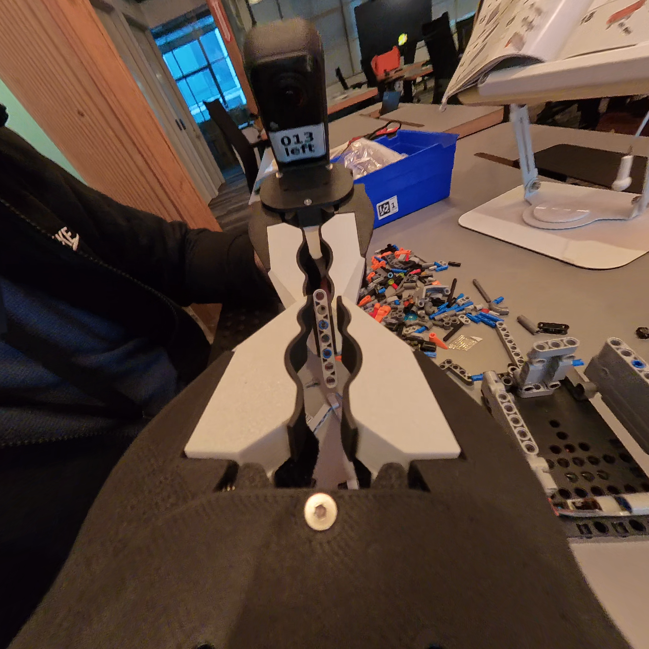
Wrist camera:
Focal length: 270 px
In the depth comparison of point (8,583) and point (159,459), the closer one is point (159,459).
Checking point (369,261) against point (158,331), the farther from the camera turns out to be point (369,261).
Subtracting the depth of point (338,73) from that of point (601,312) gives -4.183m.
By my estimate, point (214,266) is 0.390m from the camera.
